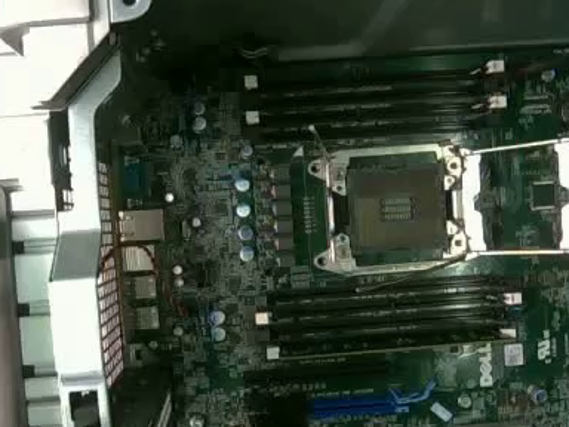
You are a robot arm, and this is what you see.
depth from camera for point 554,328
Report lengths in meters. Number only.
0.368
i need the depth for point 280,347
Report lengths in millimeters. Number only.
341
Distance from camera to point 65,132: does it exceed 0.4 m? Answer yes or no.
No.
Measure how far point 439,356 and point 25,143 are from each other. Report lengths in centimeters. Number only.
29.0
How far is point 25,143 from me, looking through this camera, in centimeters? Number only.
35.9
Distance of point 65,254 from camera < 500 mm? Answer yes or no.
Yes.
